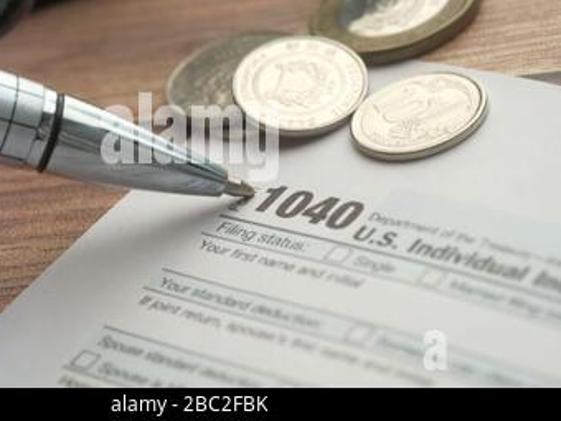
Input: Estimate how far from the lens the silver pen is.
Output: around 0.205 metres
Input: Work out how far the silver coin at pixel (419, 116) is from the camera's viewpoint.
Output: around 0.225 metres
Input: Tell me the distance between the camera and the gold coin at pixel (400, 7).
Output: around 0.251 metres
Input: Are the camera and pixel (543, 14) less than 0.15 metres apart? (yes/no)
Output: no
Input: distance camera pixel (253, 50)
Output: around 0.251 metres
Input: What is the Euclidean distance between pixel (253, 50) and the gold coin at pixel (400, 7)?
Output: around 0.025 metres
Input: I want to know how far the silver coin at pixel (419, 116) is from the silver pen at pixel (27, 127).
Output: around 0.059 metres
